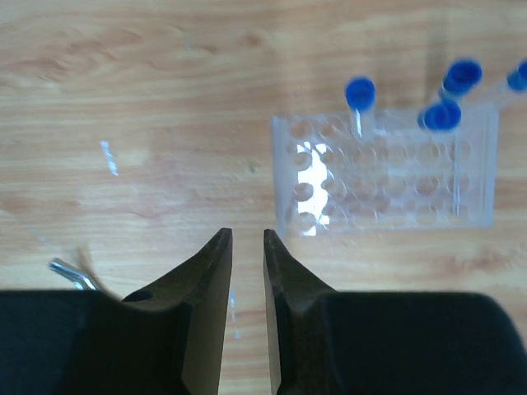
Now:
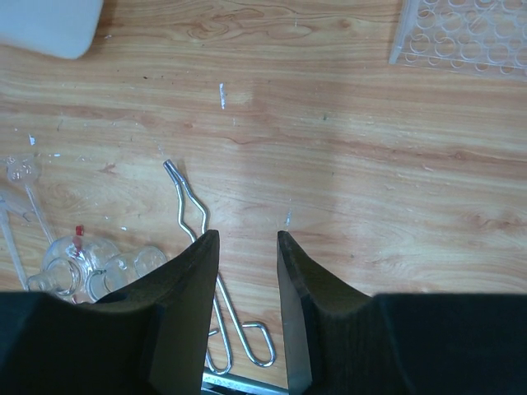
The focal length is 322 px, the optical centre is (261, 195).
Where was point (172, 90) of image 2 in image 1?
[37, 158]
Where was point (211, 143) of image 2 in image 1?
[110, 222]
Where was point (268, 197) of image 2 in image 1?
hidden
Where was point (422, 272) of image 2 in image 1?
hidden
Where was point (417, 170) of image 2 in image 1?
[376, 217]
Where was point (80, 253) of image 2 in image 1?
out of view
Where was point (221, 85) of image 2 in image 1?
[104, 143]
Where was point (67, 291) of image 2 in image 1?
out of view
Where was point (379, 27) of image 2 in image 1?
[300, 39]
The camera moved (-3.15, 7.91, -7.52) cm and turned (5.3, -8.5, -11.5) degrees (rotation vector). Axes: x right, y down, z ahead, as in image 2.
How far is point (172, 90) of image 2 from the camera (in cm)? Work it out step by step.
Match in image 1: (37, 158)
Lens distortion: small
Without the rotation = (37, 158) rotated by (-5.3, 8.5, 11.5) degrees = (111, 154)
Shift in y = 154 - 90 = 64 px
Pixels from centre = 154 - 195 = -41 px
Depth = (focal length * move down - pixels from centre * move ahead) / shift = (322 * 7.91 - (-41) * (-7.52)) / 64 = (2547.02 - 308.32) / 64 = 2238.7 / 64 = 35.0 cm
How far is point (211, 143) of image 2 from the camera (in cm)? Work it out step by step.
Match in image 1: (110, 222)
Lens distortion: small
Without the rotation = (110, 222) rotated by (-5.3, 8.5, 11.5) degrees = (159, 225)
Shift in y = 225 - 143 = 82 px
Pixels from centre = 225 - 195 = 30 px
Depth = (focal length * move down - pixels from centre * move ahead) / shift = (322 * 7.91 - 30 * (-7.52)) / 82 = (2547.02 - (-225.6)) / 82 = 2772.62 / 82 = 33.8 cm
